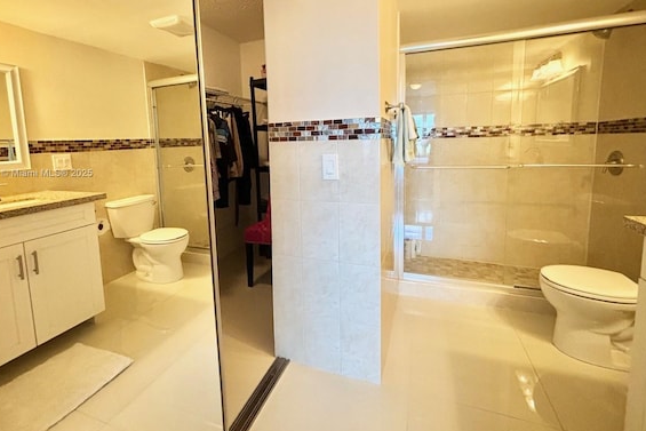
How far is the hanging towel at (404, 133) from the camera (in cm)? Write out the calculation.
Edge pixels: (404, 103), (406, 163)
True size ~ 34.0 cm
Size in the image = sqrt((406 - 404)**2 + (163 - 103)**2) = 60 px
Focal length ~ 290 px
Depth = focal length * true size / size in the image = 290 * 34.0 / 60 = 164.3 cm
